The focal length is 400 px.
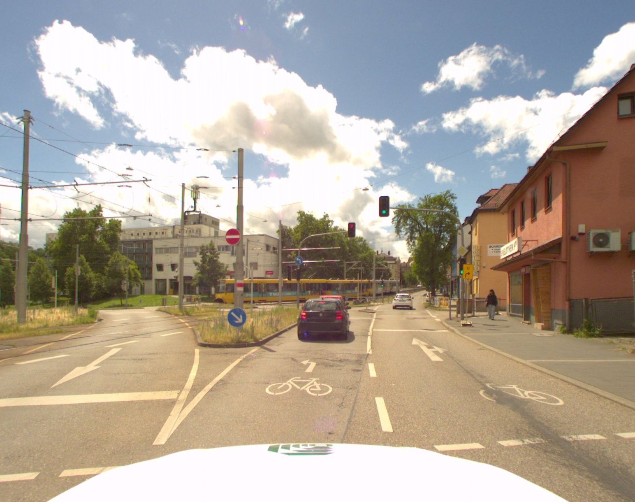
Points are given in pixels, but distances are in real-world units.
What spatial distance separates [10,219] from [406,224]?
39.7m

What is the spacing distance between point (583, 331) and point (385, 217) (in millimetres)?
10038

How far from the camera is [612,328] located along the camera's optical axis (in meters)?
14.1

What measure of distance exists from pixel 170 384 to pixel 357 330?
10.9 meters

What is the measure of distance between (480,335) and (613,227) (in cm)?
574

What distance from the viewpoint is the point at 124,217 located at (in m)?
18.0

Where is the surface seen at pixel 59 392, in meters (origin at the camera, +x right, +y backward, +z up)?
(-4.19, -6.02, -2.26)

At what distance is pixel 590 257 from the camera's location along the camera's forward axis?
47.8 feet

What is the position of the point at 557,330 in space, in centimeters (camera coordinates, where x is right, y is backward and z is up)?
(889, -1524, -298)

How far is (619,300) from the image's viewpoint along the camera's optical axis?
14096 mm

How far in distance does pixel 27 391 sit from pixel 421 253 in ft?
152

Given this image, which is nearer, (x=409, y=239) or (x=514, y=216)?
(x=514, y=216)

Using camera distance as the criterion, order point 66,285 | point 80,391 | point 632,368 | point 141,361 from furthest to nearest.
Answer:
point 66,285 → point 141,361 → point 632,368 → point 80,391

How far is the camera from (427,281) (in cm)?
4808

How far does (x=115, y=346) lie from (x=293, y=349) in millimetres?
5442

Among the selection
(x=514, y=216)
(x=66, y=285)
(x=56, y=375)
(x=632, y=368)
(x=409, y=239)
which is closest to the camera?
(x=56, y=375)

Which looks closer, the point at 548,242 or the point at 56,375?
the point at 56,375

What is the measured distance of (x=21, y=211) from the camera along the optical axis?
61.4ft

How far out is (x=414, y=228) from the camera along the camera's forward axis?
48915mm

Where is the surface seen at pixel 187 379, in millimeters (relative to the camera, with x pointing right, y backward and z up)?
(-2431, -7067, -2349)

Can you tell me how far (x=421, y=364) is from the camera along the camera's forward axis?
8.62 m

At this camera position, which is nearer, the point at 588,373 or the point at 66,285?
the point at 588,373

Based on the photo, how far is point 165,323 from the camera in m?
20.3
